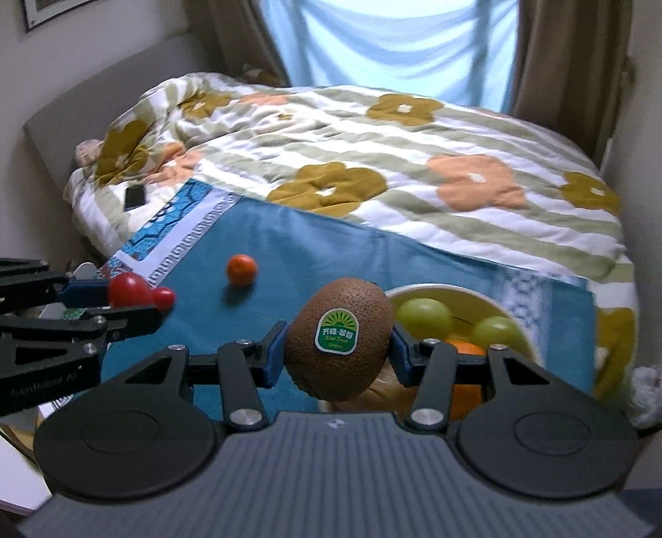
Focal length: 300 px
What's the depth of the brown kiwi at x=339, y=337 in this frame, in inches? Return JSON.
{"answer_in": 4.5}
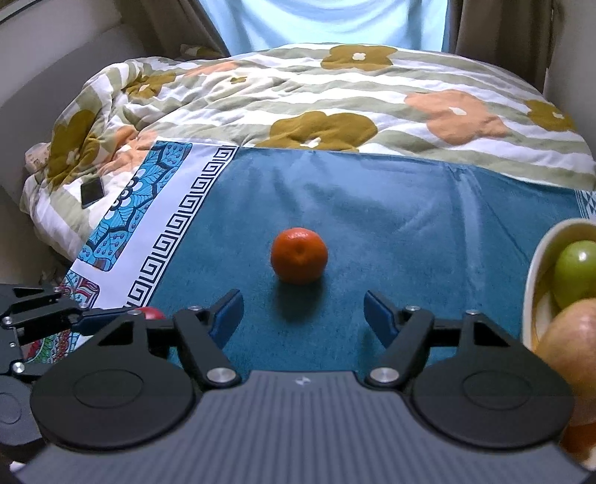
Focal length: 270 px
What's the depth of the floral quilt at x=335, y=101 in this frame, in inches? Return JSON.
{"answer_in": 26.7}
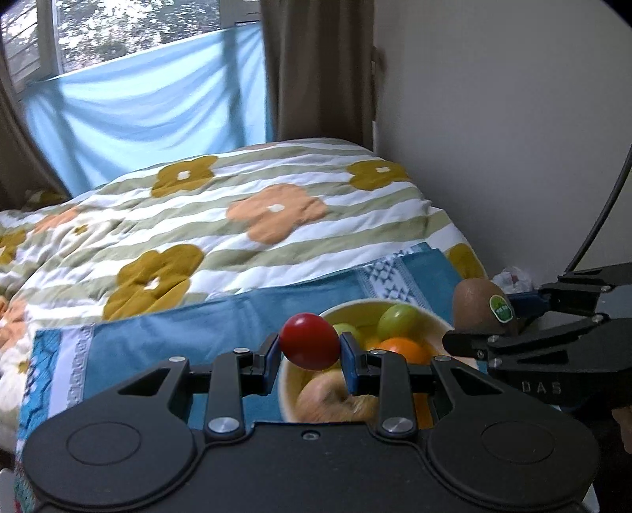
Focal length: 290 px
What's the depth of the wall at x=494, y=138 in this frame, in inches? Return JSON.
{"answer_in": 27.5}
